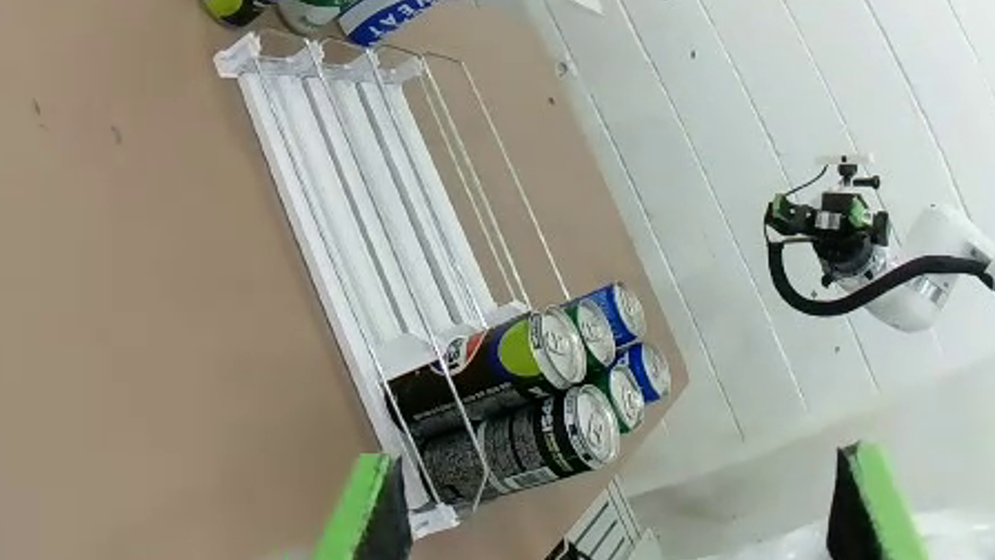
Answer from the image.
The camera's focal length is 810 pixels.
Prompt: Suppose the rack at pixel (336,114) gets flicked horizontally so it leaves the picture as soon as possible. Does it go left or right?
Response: left

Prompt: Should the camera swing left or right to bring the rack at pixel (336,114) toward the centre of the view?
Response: left

